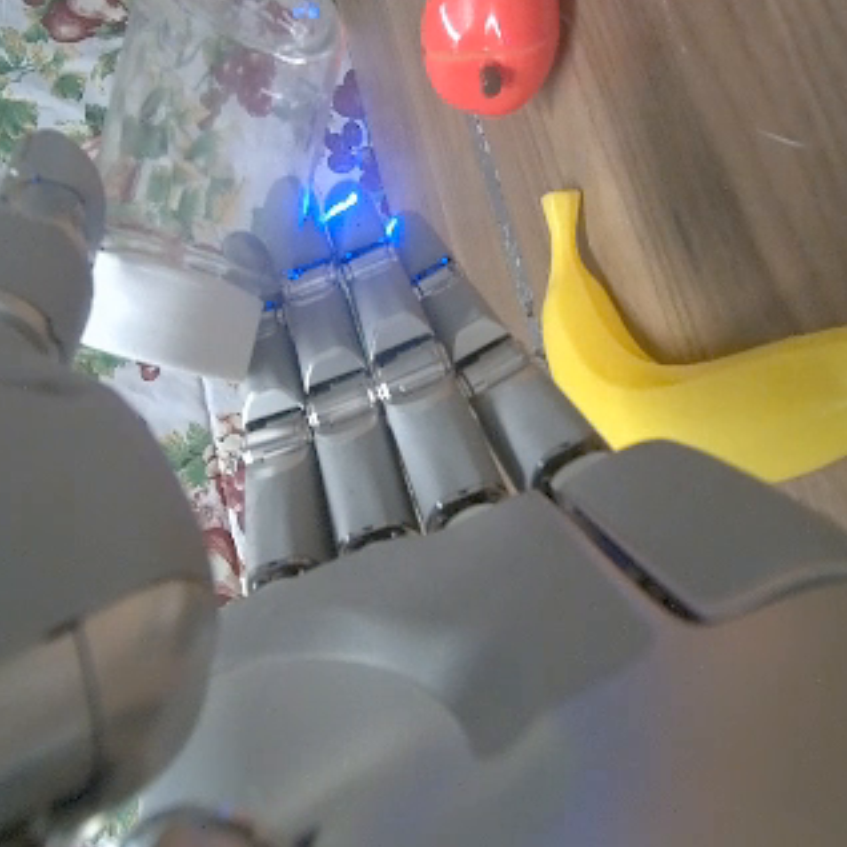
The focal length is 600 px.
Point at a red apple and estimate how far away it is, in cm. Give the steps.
Pixel: (491, 35)
Edges: (422, 29), (560, 29)
Size in the image = 560 − 422 = 138 px
True size ≈ 5.5 cm
Distance = focal length × true size ÷ size in the image = 600 × 5.5 ÷ 138 = 23.9 cm
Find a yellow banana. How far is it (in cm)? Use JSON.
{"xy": [733, 382], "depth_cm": 15.4}
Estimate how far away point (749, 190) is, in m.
0.171
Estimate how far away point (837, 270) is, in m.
0.150
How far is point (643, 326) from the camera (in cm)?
23.5
